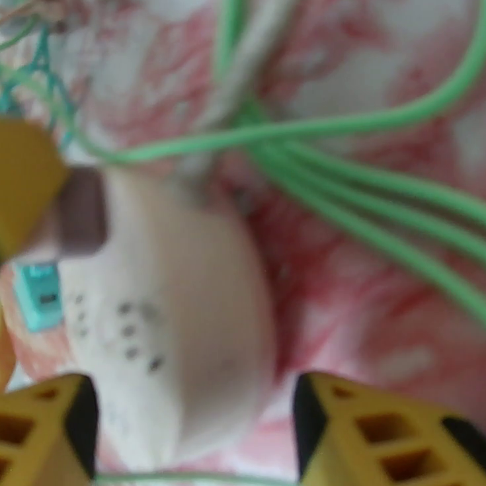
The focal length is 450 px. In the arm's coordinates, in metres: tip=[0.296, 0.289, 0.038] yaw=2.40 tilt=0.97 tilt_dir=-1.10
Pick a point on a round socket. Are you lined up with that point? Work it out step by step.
Round socket: at (182, 326)
Going straight down, the gripper lands at: (212, 400)
Error right in the picture ≈ -0.006 m
Error up in the picture ≈ 0.019 m
Picture right, in the arm's axes = (cos(yaw), sin(yaw)) = (cos(2.40), sin(2.40)) = (-0.737, 0.675)
Picture up, in the arm's axes = (-sin(yaw), cos(yaw)) = (-0.675, -0.737)
Move = error right * picture right + error up * picture up = -0.006 * (-0.737, 0.675) + 0.019 * (-0.675, -0.737) = (-0.008, -0.018) m
Goal = tip + move = (0.296, 0.289) + (-0.008, -0.018) = (0.288, 0.271) m
Distance to move = sqrt((-0.008)^2 + (-0.018)^2) = 0.01970 m
Lined up (within 0.02 m)? 0.01970 < 0.02, so yes
